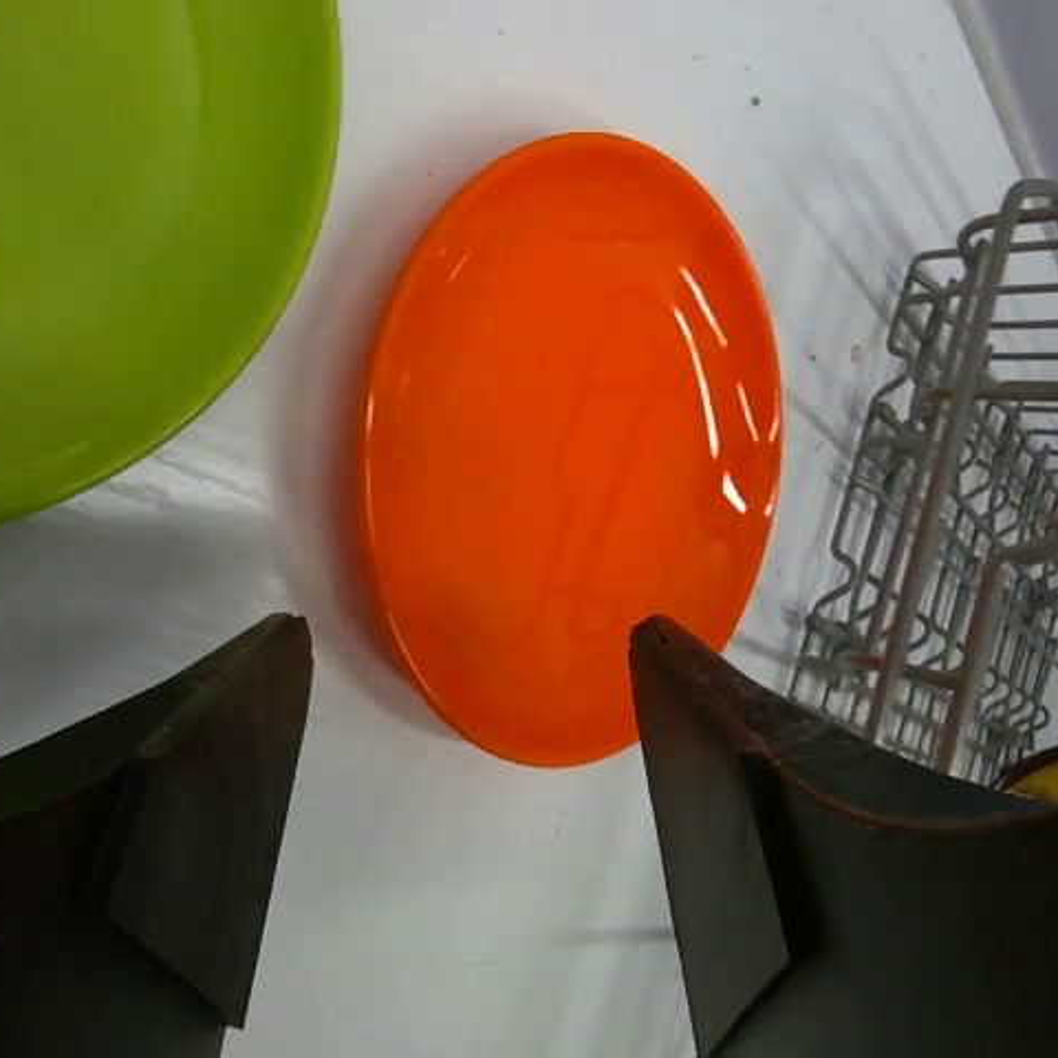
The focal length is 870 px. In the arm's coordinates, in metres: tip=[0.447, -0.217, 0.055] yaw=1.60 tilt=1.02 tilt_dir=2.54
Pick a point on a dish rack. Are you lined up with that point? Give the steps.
Dish rack: pixel (1034, 428)
Going straight down, the gripper lands at: (367, 609)
Error right in the image ≈ 0.435 m
Error up in the image ≈ 0.033 m
Image right, in the arm's axes = (cos(yaw), sin(yaw)) = (cos(1.60), sin(1.60)) = (-0.029, 1.000)
Image up, in the arm's axes = (-sin(yaw), cos(yaw)) = (-1.000, -0.029)
Move = error right · image right + error up · image up = 0.435 · (-0.029, 1.000) + 0.033 · (-1.000, -0.029) = (-0.046, 0.434) m
Goal = tip + move = (0.447, -0.217) + (-0.046, 0.434) = (0.401, 0.217) m
Length of the move = √((-0.046)² + 0.434²) = 0.436 m
Lined up (within 0.02 m)? 0.436 ≥ 0.02, so no
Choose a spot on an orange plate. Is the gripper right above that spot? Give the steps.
Orange plate: pixel (574, 430)
Going straight down, the gripper lands at: (367, 609)
Error right in the image ≈ 0.068 m
Error up in the image ≈ 0.035 m
Image right, in the arm's axes = (cos(yaw), sin(yaw)) = (cos(1.60), sin(1.60)) = (-0.029, 1.000)
Image up, in the arm's axes = (-sin(yaw), cos(yaw)) = (-1.000, -0.029)
Move = error right · image right + error up · image up = 0.068 · (-0.029, 1.000) + 0.035 · (-1.000, -0.029) = (-0.037, 0.067) m
Goal = tip + move = (0.447, -0.217) + (-0.037, 0.067) = (0.410, -0.150) m
Length of the move = √((-0.037)² + 0.067²) = 0.077 m
Lined up (within 0.02 m)? 0.077 ≥ 0.02, so no
